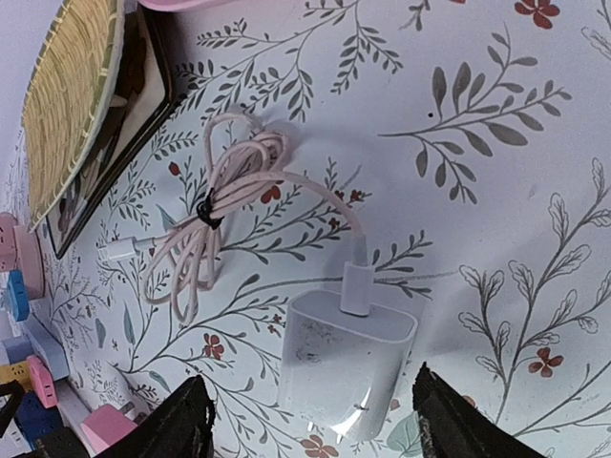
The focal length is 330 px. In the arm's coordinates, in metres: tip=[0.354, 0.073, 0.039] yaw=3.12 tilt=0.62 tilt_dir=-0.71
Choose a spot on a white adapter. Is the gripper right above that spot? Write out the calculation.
White adapter: at (345, 360)
Spot straight below the gripper: (320, 384)
Gap right in the picture: about 0.009 m
Gap up in the picture: about 0.011 m
Picture right, in the arm's axes = (cos(yaw), sin(yaw)) = (cos(3.12), sin(3.12)) = (-1.000, 0.022)
Picture up, in the arm's axes = (-sin(yaw), cos(yaw)) = (-0.022, -1.000)
Move = gap right * picture right + gap up * picture up = 0.009 * (-1.000, 0.022) + 0.011 * (-0.022, -1.000) = (-0.009, -0.011) m
Target = tip + move = (0.354, 0.073) + (-0.009, -0.011) = (0.345, 0.062) m
Length of the move = sqrt((-0.009)^2 + (-0.011)^2) = 0.014 m
Lined up (within 0.02 m)? 0.014 < 0.02, so yes
